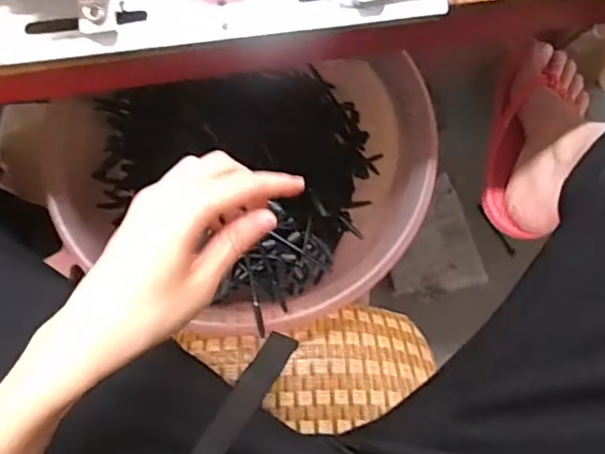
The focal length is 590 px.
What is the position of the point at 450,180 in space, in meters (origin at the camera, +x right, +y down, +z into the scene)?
(0.273, -0.096, 1.129)

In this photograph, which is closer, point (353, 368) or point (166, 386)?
point (166, 386)

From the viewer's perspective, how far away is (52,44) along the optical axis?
340 millimetres

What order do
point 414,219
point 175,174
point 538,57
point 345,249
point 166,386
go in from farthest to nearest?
point 538,57
point 345,249
point 414,219
point 166,386
point 175,174

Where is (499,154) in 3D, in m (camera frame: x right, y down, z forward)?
(0.197, -0.078, 0.610)

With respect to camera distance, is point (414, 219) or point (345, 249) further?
point (345, 249)

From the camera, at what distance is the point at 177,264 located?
287 millimetres

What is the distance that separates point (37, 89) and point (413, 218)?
0.324m

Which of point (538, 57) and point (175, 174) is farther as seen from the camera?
point (538, 57)

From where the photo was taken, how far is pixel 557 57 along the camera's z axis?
65.4 cm

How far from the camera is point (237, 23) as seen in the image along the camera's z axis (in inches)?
13.60

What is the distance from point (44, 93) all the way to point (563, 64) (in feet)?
1.776

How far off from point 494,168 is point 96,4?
1.426ft

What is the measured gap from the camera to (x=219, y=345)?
1.735ft

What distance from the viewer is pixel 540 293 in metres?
0.348

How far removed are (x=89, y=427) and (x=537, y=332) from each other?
0.927 feet

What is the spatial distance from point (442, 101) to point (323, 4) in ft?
2.647

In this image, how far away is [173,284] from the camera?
0.287 metres

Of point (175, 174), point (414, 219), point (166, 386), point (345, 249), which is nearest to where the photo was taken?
point (175, 174)

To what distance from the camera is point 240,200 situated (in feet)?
1.002

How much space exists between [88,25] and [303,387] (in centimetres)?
34.0

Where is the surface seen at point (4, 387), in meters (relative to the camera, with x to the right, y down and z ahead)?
(-0.145, 0.076, 0.288)

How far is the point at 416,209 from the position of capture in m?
0.523
